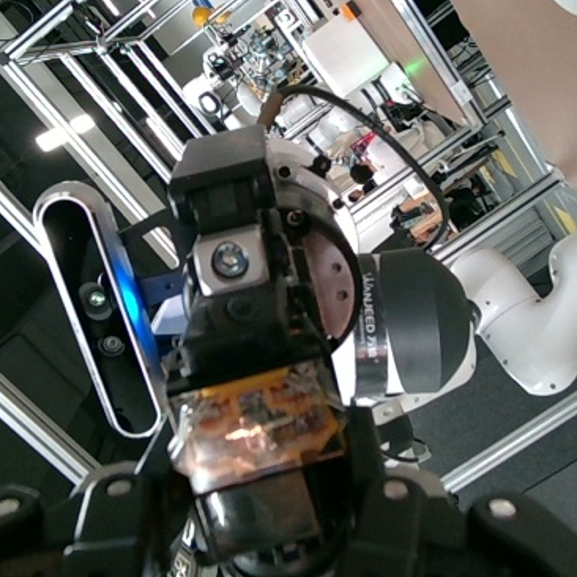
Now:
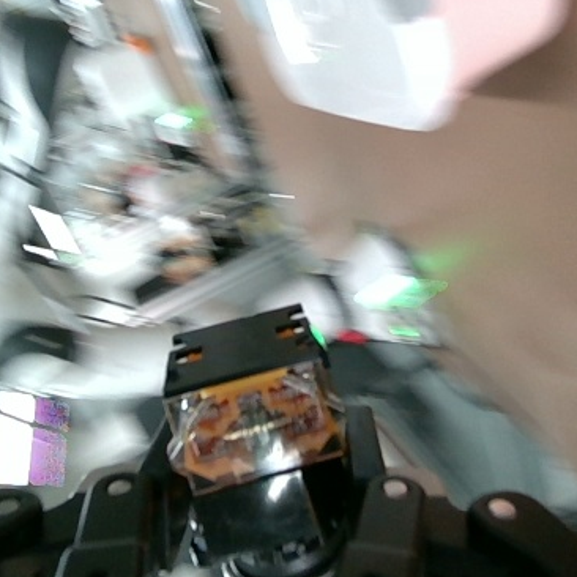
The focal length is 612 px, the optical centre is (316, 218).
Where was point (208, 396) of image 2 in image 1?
moved
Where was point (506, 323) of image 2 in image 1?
out of view
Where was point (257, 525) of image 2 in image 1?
moved
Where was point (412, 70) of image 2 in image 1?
out of view
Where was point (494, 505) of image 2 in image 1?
on the gripper
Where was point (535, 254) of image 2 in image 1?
out of view
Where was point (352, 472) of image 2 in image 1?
on the gripper
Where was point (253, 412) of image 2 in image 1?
moved
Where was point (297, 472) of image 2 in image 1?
moved
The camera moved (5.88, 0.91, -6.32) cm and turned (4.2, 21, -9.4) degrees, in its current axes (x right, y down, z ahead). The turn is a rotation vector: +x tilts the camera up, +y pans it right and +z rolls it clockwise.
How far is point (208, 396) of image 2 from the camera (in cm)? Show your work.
Match in image 1: it moved, so can't triangulate
Depth ≈ 13.6 cm
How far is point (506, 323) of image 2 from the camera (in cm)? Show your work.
Match in image 1: out of view, so can't triangulate
Depth ≈ 80.6 cm
